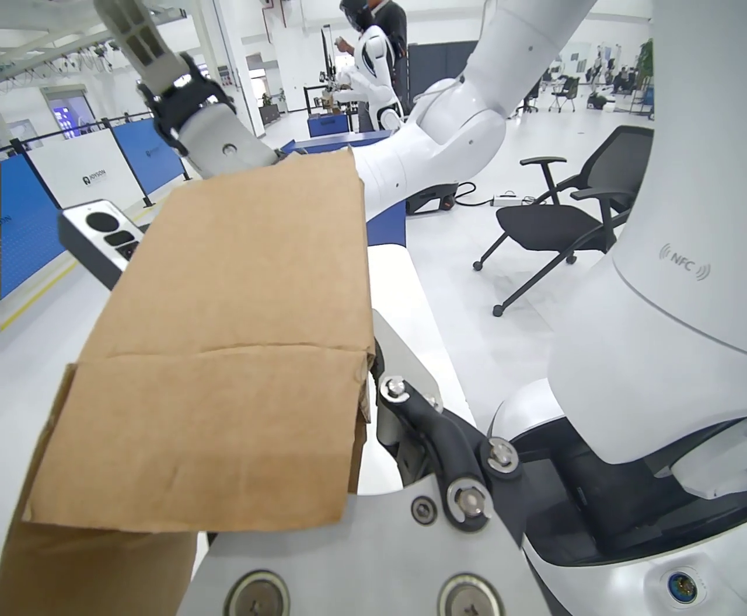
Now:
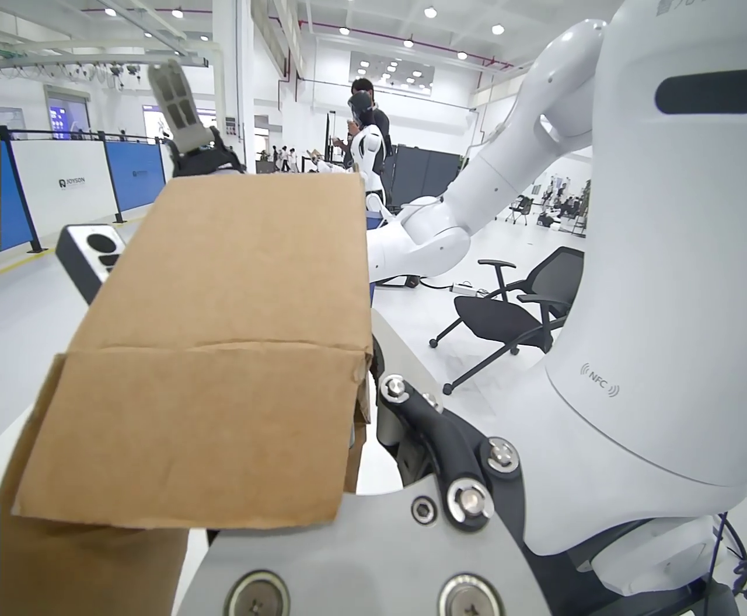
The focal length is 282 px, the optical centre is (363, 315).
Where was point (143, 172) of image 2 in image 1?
[155, 150]
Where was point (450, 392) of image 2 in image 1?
[501, 314]
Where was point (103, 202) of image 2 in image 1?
[128, 189]
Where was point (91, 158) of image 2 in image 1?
[104, 148]
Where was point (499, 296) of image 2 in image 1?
[549, 199]
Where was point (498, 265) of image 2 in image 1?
[545, 162]
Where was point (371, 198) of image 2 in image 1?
[386, 115]
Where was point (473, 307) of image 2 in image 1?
[519, 217]
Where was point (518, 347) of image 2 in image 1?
[575, 255]
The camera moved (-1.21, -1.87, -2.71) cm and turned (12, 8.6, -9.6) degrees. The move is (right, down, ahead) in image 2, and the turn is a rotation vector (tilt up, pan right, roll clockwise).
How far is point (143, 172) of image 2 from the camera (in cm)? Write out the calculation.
In image 1: (155, 150)
Lens distortion: too large to triangulate
Depth ≈ 389.1 cm
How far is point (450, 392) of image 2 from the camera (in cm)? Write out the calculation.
In image 1: (501, 314)
Lens distortion: small
Without the rotation = (501, 314) rotated by (-12, -8.6, 9.6) degrees = (448, 391)
Disparity in x = 448 - 450 = -2 px, too small to triangulate
Depth ≈ 150.9 cm
